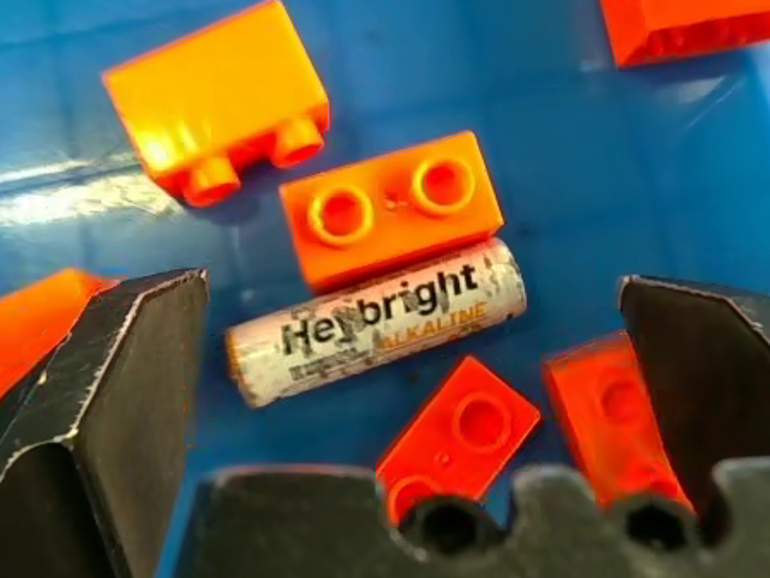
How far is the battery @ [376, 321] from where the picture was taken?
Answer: 0.109 m
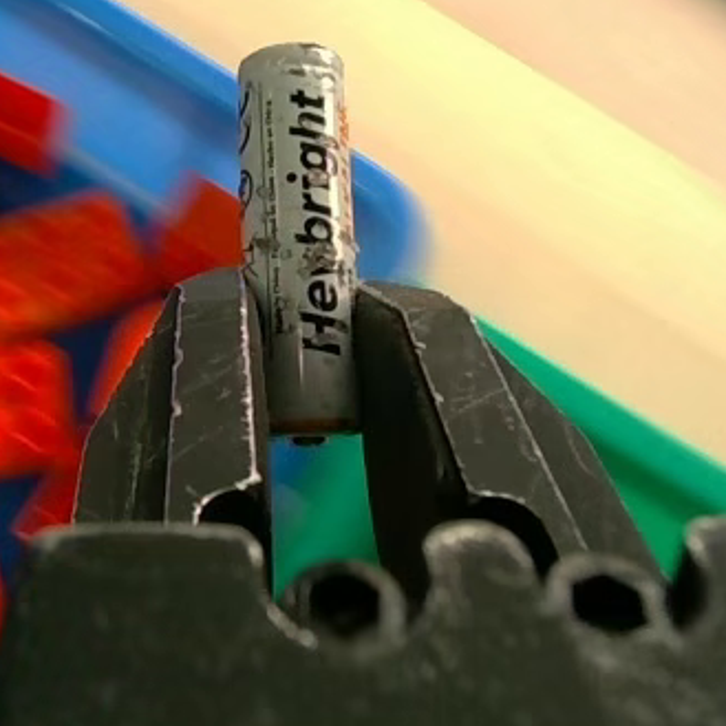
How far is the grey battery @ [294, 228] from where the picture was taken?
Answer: 0.112 m
